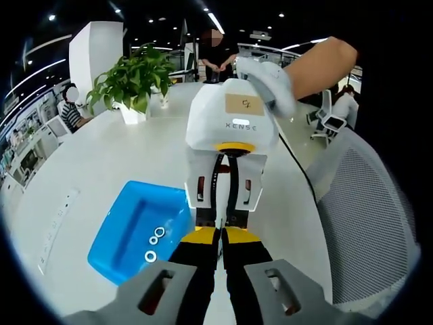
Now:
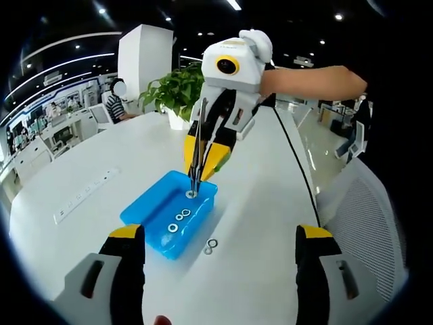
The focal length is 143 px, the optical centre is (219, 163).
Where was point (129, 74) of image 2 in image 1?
[81, 77]
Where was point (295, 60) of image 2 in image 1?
[252, 35]
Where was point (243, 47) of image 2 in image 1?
moved
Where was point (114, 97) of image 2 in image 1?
[67, 104]
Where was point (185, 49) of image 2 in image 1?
[136, 39]
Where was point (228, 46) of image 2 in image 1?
moved
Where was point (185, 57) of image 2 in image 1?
[137, 47]
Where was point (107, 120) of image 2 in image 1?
[65, 132]
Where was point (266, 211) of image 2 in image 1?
hidden
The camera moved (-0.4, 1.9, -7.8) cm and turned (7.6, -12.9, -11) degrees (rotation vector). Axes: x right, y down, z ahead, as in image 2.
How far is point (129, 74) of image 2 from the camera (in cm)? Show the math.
Same point in image 1: (81, 77)
Lens distortion: too large to triangulate
Depth by eye ≈ 227.6 cm
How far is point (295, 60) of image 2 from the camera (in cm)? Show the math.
Same point in image 1: (252, 35)
Lens distortion: too large to triangulate
Depth by eye ≈ 378.8 cm
